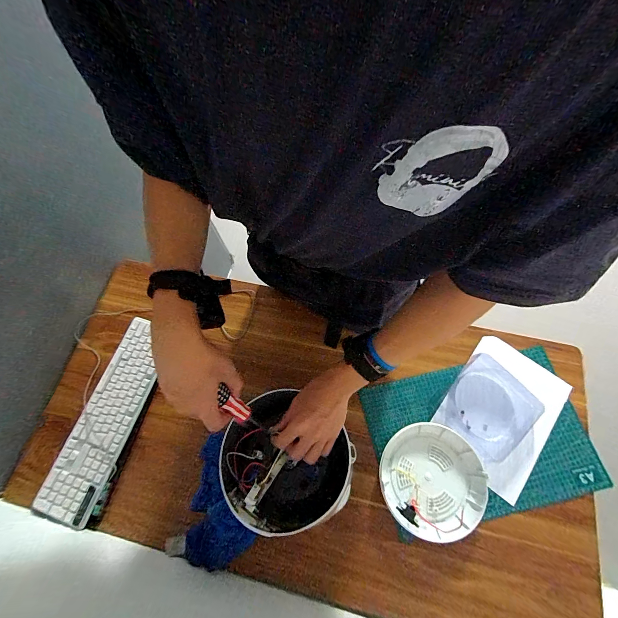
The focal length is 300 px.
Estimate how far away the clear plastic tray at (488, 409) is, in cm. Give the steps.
Endpoints: (453, 382), (523, 439)
Actual span: about 19.7 cm
Span in pixels = sqrt((523 - 453)^2 + (439 - 382)^2) = 90 px
Depth = focal length * actual span / span in pixels = 300 * 19.7 / 90 = 65.7 cm
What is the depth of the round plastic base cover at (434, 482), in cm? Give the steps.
Endpoints: (434, 422), (435, 543)
Actual span: about 25.0 cm
Span in pixels = sqrt((435 - 434)^2 + (543 - 422)^2) = 121 px
Depth = focal length * actual span / span in pixels = 300 * 25.0 / 121 = 62.0 cm
